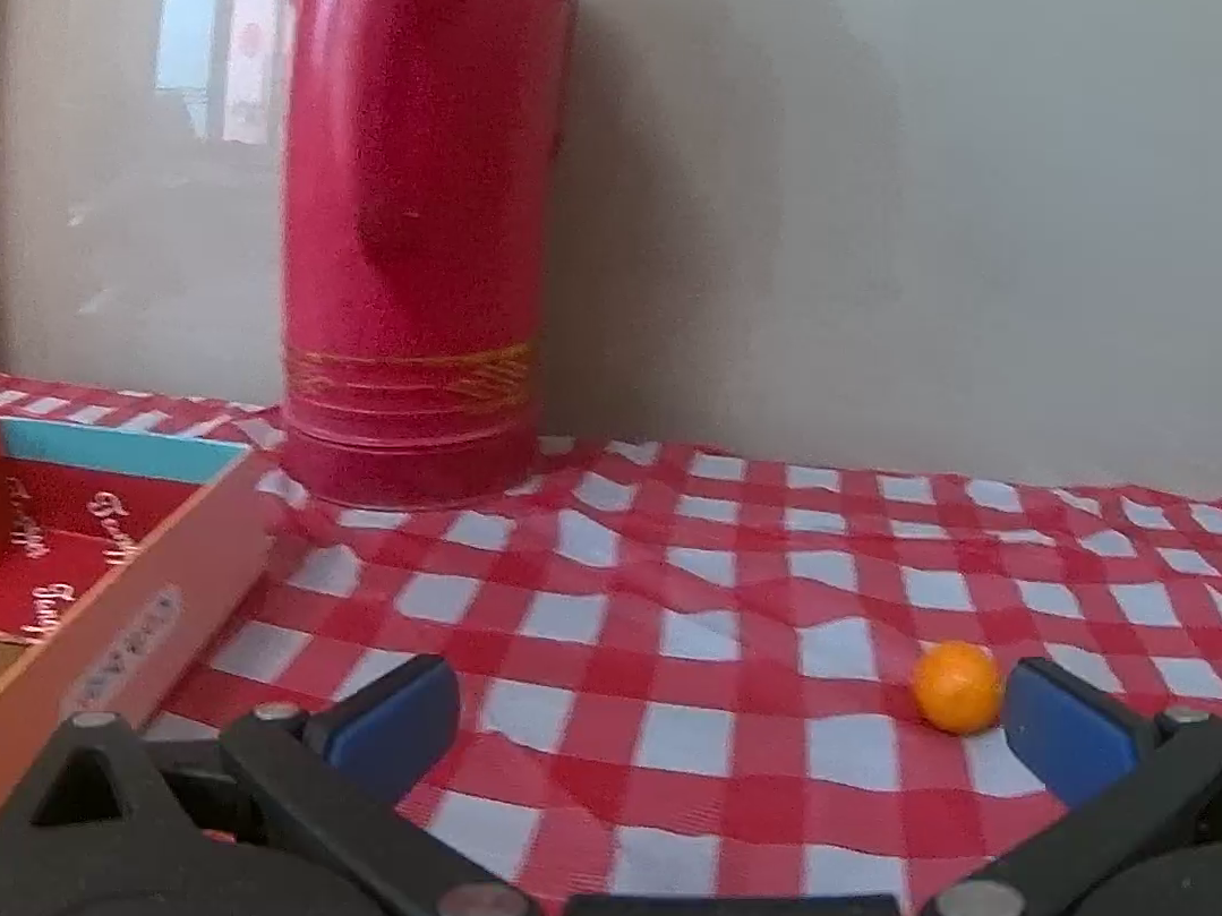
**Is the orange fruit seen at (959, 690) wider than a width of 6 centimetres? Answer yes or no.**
No.

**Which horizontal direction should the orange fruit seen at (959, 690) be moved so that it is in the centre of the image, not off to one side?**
Left.

